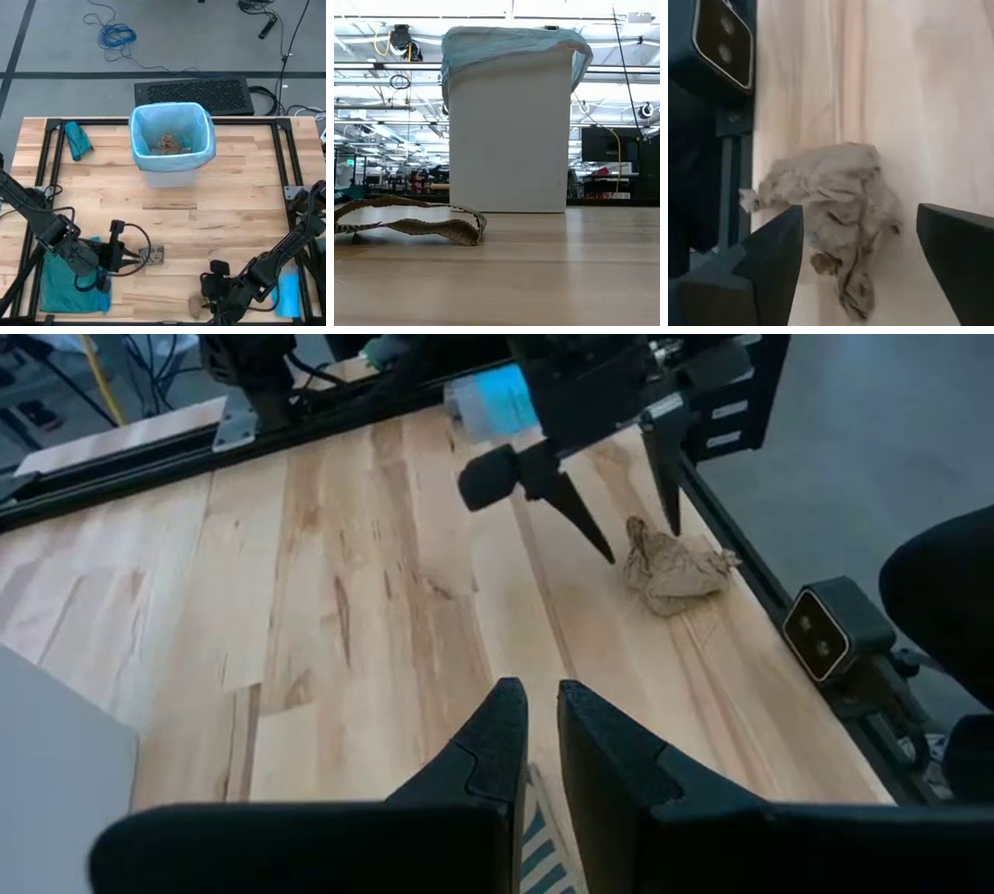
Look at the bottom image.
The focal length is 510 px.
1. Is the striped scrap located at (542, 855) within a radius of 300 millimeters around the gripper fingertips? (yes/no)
Yes
